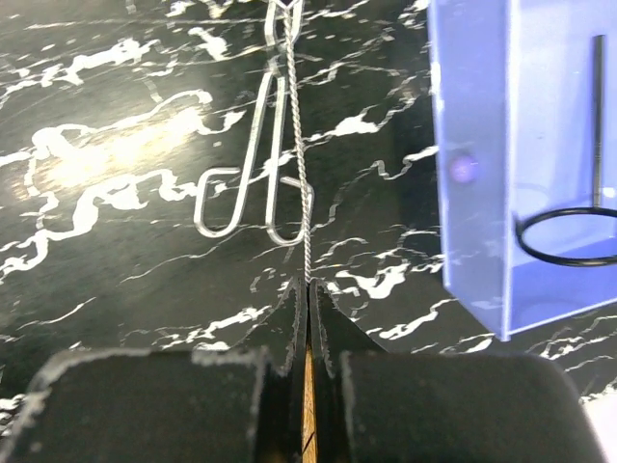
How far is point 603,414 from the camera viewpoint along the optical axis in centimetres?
3.0

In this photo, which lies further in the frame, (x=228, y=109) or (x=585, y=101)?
(x=585, y=101)

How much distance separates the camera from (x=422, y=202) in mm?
286

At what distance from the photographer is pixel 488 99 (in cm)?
20.6

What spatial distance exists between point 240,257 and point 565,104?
265 millimetres

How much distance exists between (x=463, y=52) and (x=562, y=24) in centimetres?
9.9

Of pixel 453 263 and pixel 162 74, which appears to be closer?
pixel 162 74

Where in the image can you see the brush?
(297,145)

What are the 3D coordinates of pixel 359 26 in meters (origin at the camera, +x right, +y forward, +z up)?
(0.029, 0.233, 0.130)

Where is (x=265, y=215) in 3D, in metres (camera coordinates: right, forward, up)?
(-0.032, 0.263, 0.014)

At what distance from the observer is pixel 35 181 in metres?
0.225

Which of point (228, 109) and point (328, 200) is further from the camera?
point (328, 200)

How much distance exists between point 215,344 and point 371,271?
5.29 inches

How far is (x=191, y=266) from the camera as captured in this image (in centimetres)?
26.5

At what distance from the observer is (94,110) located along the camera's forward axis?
0.218m

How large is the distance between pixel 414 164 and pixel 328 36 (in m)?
0.105

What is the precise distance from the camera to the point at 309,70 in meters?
0.236

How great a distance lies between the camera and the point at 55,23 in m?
0.200

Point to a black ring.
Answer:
(569, 236)

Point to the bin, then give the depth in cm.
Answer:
[472,116], 22.4 cm
